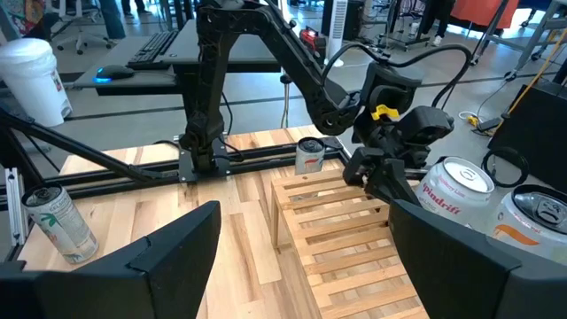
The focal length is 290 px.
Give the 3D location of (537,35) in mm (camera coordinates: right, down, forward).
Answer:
(2835, -1392, 3113)

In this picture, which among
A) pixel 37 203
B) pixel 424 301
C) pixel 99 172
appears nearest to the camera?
pixel 424 301

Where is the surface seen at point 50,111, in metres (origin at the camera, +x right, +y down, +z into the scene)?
(-1.929, -0.427, 2.368)

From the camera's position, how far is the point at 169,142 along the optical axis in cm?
82.5

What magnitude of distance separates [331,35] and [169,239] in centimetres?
399.0

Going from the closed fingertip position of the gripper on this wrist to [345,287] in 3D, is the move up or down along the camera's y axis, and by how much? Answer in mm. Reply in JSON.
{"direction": "down", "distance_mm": 127}

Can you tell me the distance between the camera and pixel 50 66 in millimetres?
2264

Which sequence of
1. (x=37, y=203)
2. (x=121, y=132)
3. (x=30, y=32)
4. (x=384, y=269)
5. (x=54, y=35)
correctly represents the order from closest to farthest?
(x=384, y=269)
(x=37, y=203)
(x=121, y=132)
(x=30, y=32)
(x=54, y=35)

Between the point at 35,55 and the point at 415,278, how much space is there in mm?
2949

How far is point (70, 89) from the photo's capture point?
2.990 metres

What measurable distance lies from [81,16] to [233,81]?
3.084m

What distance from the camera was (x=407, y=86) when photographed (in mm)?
391

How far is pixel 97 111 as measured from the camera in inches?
103.62

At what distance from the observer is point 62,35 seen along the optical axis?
14.503 feet

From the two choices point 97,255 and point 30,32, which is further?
point 30,32

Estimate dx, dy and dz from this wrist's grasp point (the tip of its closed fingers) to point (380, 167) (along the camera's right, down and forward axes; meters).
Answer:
(0.112, -0.012, 0.242)

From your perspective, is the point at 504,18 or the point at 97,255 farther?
the point at 504,18

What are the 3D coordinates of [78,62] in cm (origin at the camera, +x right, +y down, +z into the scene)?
(-262.3, -129.2, 365.8)

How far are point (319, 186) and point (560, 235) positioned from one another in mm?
293

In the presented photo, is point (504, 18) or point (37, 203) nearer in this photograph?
point (37, 203)

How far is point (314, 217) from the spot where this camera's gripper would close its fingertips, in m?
0.311

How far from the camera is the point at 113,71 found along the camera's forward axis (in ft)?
3.357

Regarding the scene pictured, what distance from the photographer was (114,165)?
2.055 feet

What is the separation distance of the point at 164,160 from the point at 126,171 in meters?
0.128

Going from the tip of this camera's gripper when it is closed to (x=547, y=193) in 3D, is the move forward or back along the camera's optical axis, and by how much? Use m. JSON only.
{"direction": "forward", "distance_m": 0.127}

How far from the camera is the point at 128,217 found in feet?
2.008

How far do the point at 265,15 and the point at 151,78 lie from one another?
0.769 metres
